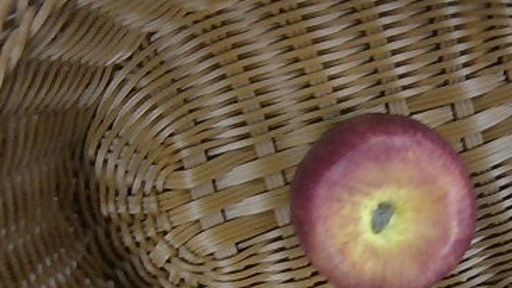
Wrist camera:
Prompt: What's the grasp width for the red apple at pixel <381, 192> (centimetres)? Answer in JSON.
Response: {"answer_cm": 7.3}

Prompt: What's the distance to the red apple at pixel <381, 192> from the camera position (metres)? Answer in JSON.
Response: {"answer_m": 0.244}

